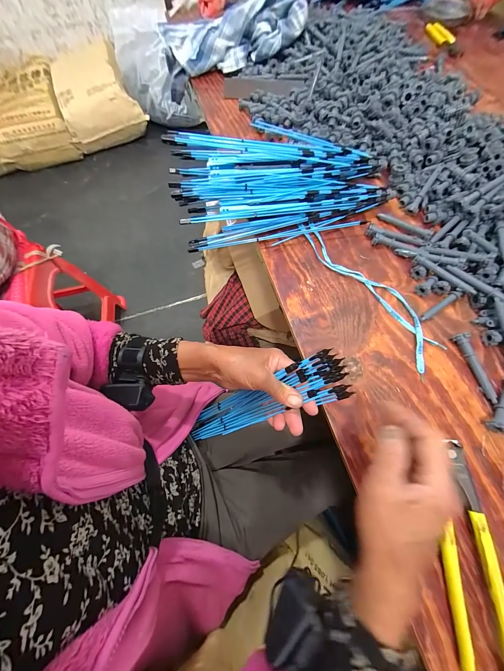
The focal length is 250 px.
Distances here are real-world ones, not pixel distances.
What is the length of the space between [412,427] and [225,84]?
917mm

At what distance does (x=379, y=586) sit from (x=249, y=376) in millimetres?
206

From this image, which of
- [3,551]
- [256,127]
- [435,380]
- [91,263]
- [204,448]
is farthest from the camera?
[91,263]

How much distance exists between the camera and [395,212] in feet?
1.548

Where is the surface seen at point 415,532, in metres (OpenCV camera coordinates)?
(0.122, 0.147, 0.190)

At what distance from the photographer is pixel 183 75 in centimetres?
72.4

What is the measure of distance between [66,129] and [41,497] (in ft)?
8.955

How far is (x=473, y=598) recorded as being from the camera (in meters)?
0.263

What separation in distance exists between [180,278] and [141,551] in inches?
55.81

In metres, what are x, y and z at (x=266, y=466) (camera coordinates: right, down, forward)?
(0.030, 0.278, 0.538)

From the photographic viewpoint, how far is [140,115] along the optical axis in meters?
1.992

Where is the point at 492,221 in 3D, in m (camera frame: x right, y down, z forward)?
(0.384, -0.182, 0.406)

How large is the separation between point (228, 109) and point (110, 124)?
198.3 cm

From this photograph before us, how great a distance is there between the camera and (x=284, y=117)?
58.7 cm

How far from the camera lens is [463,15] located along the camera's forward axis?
0.824 meters

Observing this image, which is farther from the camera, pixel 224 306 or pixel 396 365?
pixel 224 306

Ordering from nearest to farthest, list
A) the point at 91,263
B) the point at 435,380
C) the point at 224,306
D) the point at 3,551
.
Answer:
the point at 3,551 < the point at 435,380 < the point at 224,306 < the point at 91,263

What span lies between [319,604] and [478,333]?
0.390 meters

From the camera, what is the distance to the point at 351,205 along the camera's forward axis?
446mm

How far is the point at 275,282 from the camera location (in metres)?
0.425

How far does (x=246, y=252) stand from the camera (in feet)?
2.159

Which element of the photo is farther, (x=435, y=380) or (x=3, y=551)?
(x=435, y=380)

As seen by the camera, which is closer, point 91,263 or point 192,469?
point 192,469
